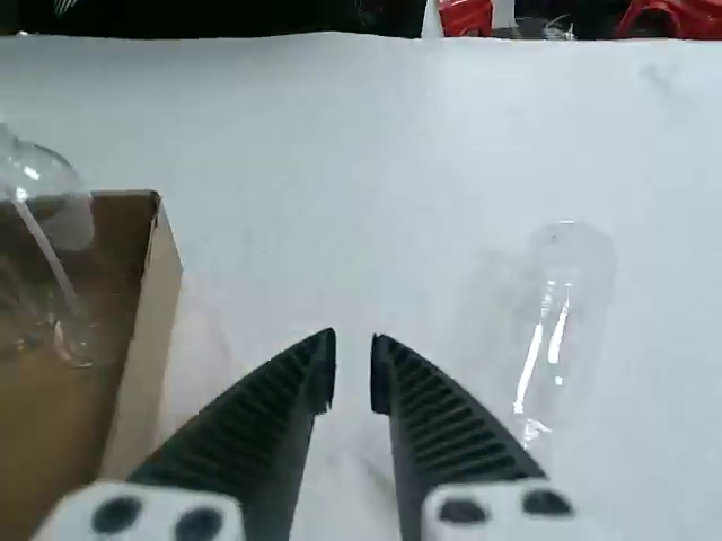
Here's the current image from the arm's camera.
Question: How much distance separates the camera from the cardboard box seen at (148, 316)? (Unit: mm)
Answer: 191 millimetres

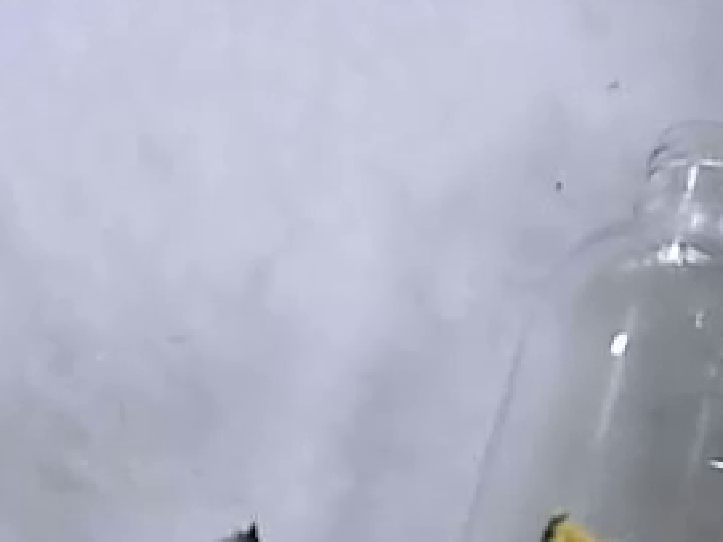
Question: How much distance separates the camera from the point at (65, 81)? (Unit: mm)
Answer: 196 millimetres

